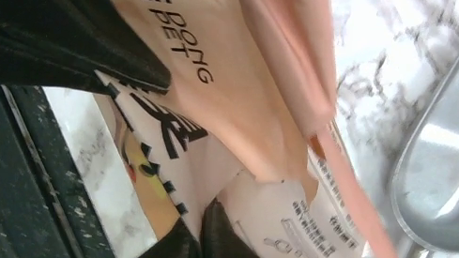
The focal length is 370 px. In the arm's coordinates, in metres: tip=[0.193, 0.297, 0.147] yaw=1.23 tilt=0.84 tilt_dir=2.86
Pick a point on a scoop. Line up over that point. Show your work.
Scoop: at (458, 171)
Where the gripper would land: (224, 183)
Offset right in the picture ≈ 0.170 m
Offset up in the picture ≈ 0.009 m
Picture right, in the arm's axes = (cos(yaw), sin(yaw)) = (cos(1.23), sin(1.23)) = (0.334, 0.942)
Picture up, in the arm's axes = (-sin(yaw), cos(yaw)) = (-0.942, 0.334)
Move = offset right × picture right + offset up × picture up = 0.170 × (0.334, 0.942) + 0.009 × (-0.942, 0.334) = (0.048, 0.163) m
New position = tip + move = (0.193, 0.297) + (0.048, 0.163) = (0.241, 0.460) m
Distance to move = √(0.048² + 0.163²) = 0.170 m
Lined up already (within 0.02 m)? 0.170 ≥ 0.02, so no
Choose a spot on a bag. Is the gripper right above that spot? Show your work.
Bag: at (228, 49)
Where the gripper would land: (224, 183)
Offset right in the picture ≈ 0.012 m
Offset up in the picture ≈ 0.056 m
Picture right, in the arm's axes = (cos(yaw), sin(yaw)) = (cos(1.23), sin(1.23)) = (0.334, 0.942)
Picture up, in the arm's axes = (-sin(yaw), cos(yaw)) = (-0.942, 0.334)
Move = offset right × picture right + offset up × picture up = 0.012 × (0.334, 0.942) + 0.056 × (-0.942, 0.334) = (-0.049, 0.030) m
New position = tip + move = (0.193, 0.297) + (-0.049, 0.030) = (0.144, 0.327) m
Distance to move = √((-0.049)² + 0.030²) = 0.057 m
Lined up (within 0.02 m)? 0.057 ≥ 0.02, so no
